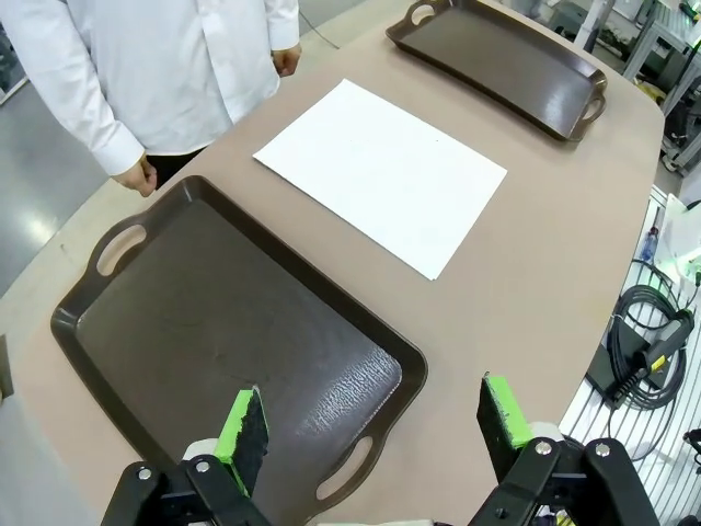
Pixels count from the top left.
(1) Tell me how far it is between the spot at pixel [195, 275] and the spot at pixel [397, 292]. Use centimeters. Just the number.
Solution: 24.3
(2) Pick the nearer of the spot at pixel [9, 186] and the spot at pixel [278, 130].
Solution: spot at pixel [278, 130]
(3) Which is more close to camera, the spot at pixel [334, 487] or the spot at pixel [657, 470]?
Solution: spot at pixel [334, 487]
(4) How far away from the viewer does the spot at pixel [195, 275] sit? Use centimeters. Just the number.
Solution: 45.7
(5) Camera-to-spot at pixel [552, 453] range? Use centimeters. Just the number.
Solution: 8.7
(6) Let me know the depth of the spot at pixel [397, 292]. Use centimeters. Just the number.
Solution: 46.0
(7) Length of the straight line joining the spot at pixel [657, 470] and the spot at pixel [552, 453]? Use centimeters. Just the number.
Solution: 72.5
